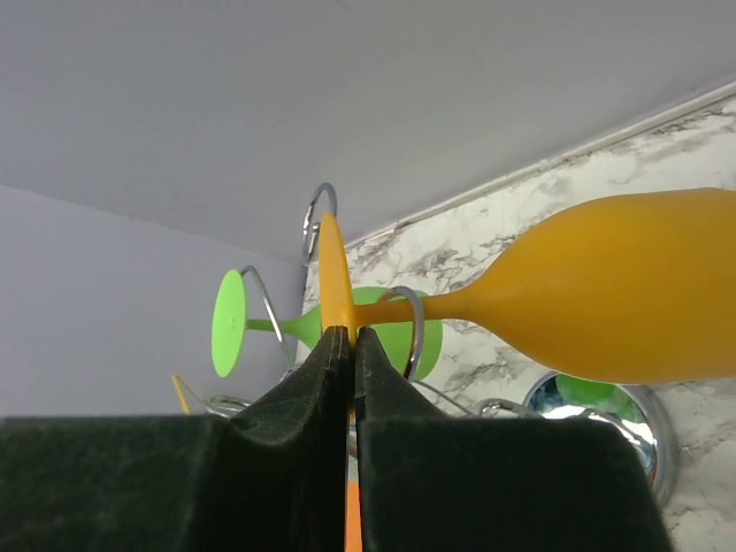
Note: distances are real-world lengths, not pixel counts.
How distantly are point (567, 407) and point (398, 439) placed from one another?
455mm

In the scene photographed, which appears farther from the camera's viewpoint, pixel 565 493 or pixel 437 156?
pixel 437 156

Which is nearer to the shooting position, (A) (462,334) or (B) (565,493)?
(B) (565,493)

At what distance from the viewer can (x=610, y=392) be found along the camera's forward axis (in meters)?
0.41

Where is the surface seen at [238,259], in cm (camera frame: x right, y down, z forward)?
(-28.5, -4.3, 96.7)

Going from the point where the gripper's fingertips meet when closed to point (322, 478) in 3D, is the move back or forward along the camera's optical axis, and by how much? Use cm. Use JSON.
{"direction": "back", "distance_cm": 8.5}

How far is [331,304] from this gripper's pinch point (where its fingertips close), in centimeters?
2.6

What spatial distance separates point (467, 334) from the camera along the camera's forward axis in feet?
1.92

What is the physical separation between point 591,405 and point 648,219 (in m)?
0.31

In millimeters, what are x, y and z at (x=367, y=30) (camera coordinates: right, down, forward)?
(-4, -224, 402)

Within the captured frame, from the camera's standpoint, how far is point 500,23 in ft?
1.26

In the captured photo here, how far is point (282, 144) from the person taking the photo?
587mm

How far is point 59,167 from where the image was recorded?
68.3 centimetres

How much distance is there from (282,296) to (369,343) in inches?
35.82

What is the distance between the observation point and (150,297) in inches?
33.17

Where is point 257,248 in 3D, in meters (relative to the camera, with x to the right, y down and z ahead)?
(-0.248, -0.066, 0.977)

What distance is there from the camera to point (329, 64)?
17.54 inches

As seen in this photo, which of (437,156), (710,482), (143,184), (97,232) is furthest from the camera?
(97,232)

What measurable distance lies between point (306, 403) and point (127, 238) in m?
0.88

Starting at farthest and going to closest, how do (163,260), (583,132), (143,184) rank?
1. (163,260)
2. (143,184)
3. (583,132)

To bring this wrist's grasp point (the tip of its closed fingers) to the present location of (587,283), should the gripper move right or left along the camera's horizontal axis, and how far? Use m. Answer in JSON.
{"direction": "right", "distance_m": 0.079}

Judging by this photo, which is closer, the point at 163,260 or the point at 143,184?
the point at 143,184

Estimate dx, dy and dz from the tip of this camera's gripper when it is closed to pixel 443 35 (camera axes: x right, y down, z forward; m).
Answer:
(0.070, -0.238, 0.252)

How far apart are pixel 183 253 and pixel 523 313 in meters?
0.85

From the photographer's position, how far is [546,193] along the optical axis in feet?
1.78

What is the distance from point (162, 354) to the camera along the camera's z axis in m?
0.84

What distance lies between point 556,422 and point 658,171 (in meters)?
0.50
